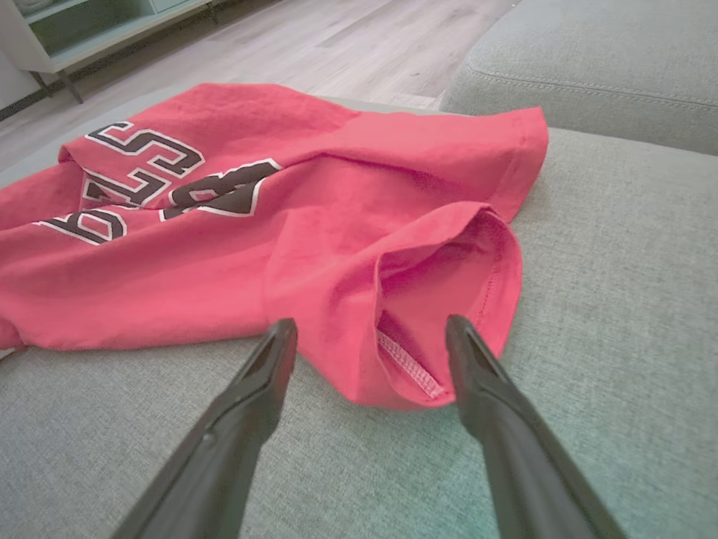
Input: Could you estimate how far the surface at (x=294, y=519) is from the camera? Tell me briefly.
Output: Depth: 125 millimeters.
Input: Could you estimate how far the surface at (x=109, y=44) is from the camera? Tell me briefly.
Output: Depth: 1688 millimeters.
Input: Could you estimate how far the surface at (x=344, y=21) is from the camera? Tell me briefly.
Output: Depth: 1867 millimeters.
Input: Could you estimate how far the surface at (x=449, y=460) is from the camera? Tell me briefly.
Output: Depth: 128 millimeters.
